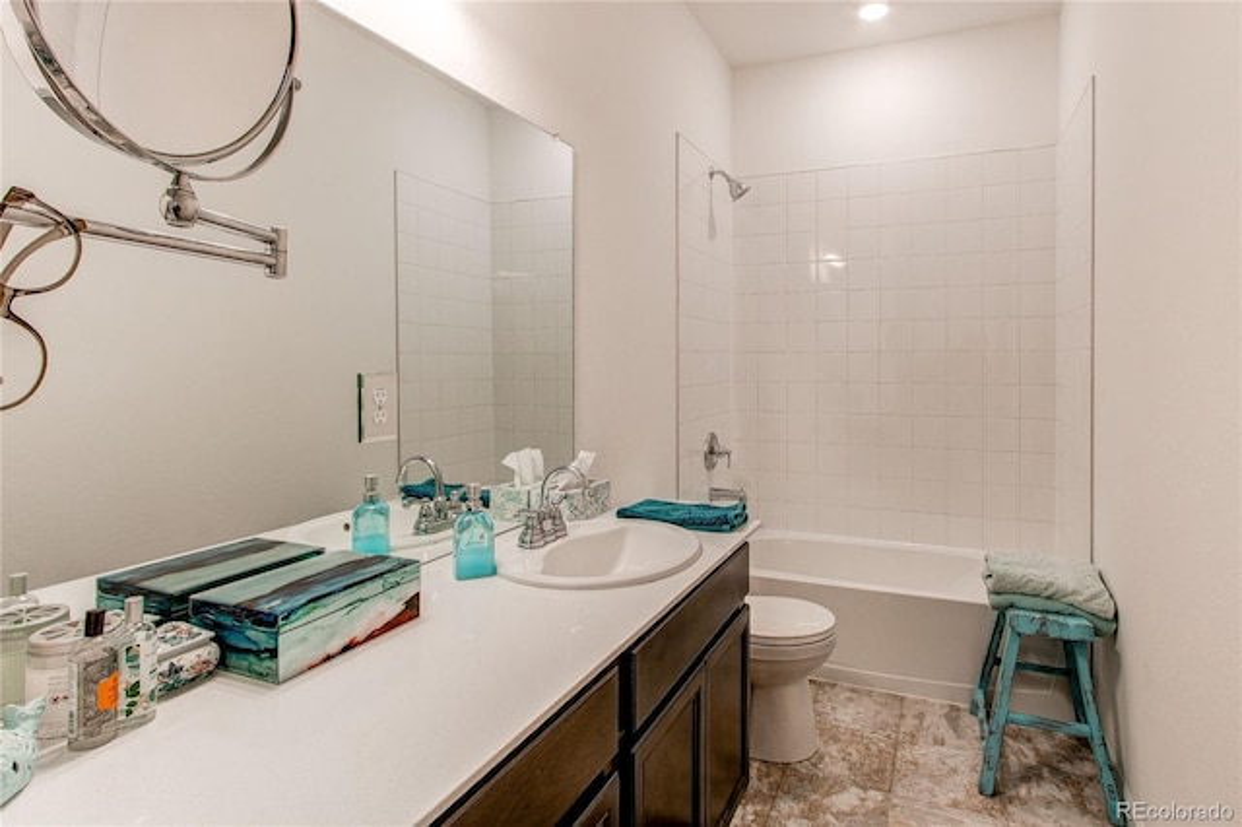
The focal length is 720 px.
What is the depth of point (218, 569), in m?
1.081
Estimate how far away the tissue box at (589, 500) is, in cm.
210.5
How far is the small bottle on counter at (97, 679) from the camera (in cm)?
81.6
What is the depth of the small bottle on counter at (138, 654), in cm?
87.1
